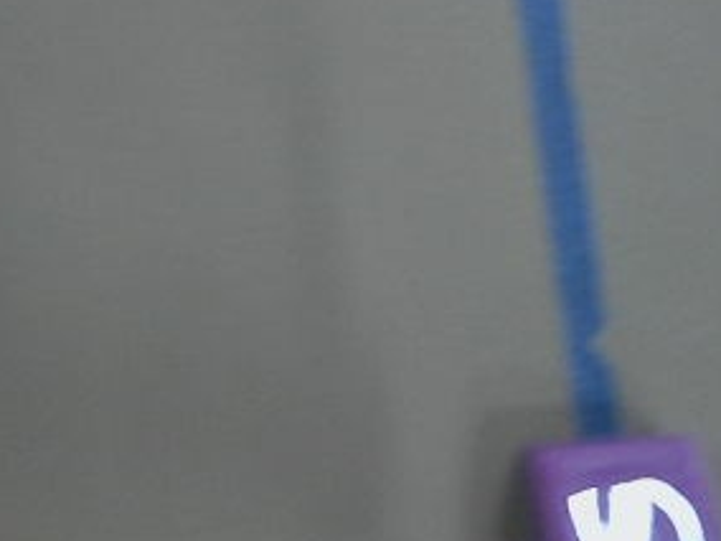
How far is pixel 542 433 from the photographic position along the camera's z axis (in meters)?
0.240

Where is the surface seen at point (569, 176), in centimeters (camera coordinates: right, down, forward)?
(4.3, -1.9, 24.4)

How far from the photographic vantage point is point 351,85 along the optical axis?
0.244m

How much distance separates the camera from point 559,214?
0.799 ft

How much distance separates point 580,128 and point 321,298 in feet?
0.210

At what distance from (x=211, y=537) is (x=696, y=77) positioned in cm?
13.7

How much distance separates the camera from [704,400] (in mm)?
242

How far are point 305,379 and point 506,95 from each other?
0.235ft

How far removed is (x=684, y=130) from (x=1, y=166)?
0.140m

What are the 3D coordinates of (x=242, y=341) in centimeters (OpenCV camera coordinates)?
(-2.4, 1.4, 23.9)

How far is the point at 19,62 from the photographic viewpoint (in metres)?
0.241

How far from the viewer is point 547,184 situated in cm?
24.4

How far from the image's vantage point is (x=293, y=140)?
242 mm

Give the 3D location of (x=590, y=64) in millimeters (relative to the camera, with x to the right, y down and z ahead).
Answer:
(48, -43, 246)

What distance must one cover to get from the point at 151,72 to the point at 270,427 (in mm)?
77

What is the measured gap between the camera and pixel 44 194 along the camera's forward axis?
23.9cm

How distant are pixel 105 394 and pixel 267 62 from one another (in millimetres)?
75

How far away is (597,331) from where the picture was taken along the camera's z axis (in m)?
0.242
